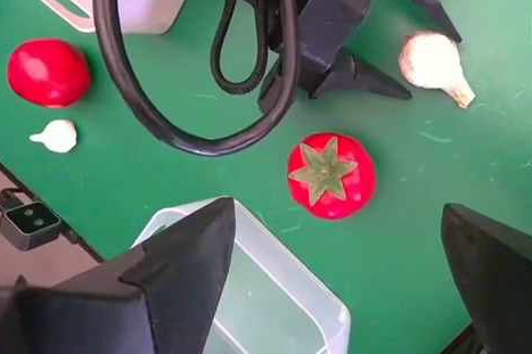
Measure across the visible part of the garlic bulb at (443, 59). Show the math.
Actual size ≈ 3.4 cm
Edges: (430, 87), (453, 41)
Size in the image = √((453 - 430)² + (87 - 41)²) = 51 px
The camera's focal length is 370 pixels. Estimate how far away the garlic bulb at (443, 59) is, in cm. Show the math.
Distance = focal length · actual size / size in the image = 370 · 3.4 / 51 = 24.7 cm
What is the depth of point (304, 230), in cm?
34.1
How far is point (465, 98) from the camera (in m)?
0.272
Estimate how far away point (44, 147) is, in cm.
43.6
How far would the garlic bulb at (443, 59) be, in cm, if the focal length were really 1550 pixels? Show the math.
Distance = focal length · actual size / size in the image = 1550 · 3.4 / 51 = 103.3 cm
